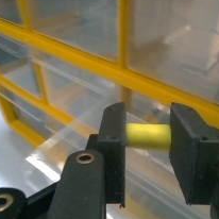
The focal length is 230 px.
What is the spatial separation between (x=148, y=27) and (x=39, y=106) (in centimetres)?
20.1

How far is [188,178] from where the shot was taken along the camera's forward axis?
78mm

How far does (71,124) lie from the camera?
6.44 inches

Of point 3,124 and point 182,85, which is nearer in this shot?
point 182,85

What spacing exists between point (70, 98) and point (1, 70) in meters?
0.150

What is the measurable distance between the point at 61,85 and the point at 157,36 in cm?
14.0

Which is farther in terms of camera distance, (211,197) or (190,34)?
(190,34)

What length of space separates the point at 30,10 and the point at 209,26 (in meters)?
0.172

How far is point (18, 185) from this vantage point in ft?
1.157

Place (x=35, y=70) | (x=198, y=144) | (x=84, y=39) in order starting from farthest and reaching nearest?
(x=35, y=70) > (x=84, y=39) > (x=198, y=144)

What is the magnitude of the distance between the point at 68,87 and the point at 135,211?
17.5 cm

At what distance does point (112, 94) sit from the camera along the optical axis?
0.633 feet

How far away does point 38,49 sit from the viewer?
9.44 inches

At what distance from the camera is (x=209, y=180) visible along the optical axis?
0.075 m

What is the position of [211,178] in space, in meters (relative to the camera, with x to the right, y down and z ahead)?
(0.034, 0.023, 0.074)

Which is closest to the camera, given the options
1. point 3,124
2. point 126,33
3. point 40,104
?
point 126,33

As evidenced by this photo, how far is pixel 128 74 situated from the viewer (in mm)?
176

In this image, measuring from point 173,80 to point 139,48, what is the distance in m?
0.033

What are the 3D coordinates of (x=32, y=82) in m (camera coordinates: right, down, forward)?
(-0.097, -0.034, 0.301)

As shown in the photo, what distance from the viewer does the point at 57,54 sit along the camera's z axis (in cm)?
22.2

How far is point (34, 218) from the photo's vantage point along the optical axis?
0.066 meters

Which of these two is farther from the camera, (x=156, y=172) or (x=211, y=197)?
(x=156, y=172)

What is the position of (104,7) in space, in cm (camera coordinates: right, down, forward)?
(-0.3, -7.4, 16.9)
